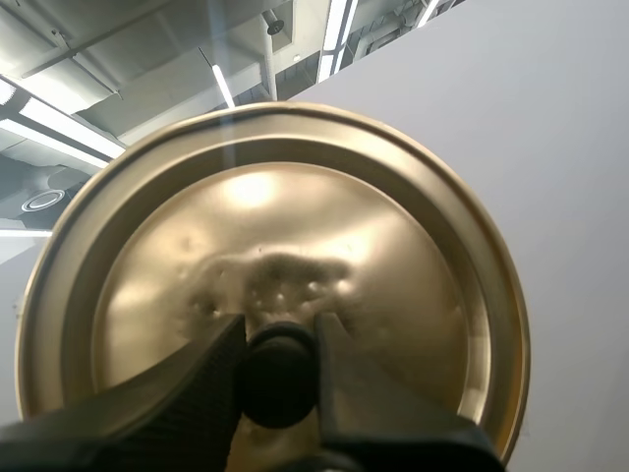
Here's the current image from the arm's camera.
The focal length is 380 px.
**How much deeper does point 41,21 sit in the image than point 503,169 (cm)? Answer in a sentence.**
Depth difference is 160.4cm.

**In this picture, how far from the camera is point 600,53 (cm)? Tell me briefly.**
Estimated at 44.4cm.

**Distance between point 537,133 and point 521,124 please
Answer in cm. Tell me briefly.**
2.1cm or so.

**how much deeper in the frame is point 214,64 than point 521,124
Answer in cm. Tell me briefly.**
Looks like 258.7cm.

**If I'm looking through this camera, how far away is point 537,133 (cm)? Tell me briefly.**
Looks like 43.8cm.

**Is it more than 60cm from the camera to point 597,247? Reply YES or NO.**
NO

**how far point 41,21 from point 214,64
Answer in cm. Tell me briefly.**
Just about 120.2cm.

